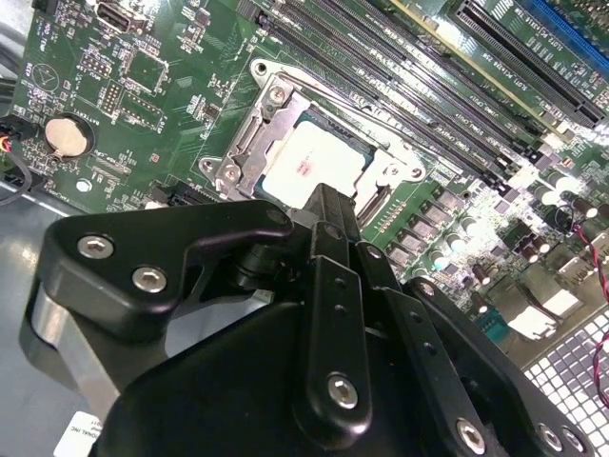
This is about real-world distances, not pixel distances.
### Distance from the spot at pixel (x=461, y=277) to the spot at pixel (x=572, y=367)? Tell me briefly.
0.072 m

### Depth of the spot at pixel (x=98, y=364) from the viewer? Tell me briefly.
Somewhere near 0.065 m.

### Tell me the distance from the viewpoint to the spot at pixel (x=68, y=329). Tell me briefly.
Close to 0.071 m.

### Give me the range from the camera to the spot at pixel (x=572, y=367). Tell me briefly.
0.199 m, roughly.

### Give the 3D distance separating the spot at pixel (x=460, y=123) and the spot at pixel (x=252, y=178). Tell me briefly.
0.108 m or so.

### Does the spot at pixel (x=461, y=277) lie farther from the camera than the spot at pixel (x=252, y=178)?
yep

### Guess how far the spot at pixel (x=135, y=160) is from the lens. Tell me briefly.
About 0.199 m from the camera.

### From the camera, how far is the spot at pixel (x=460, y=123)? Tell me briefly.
Roughly 0.187 m.

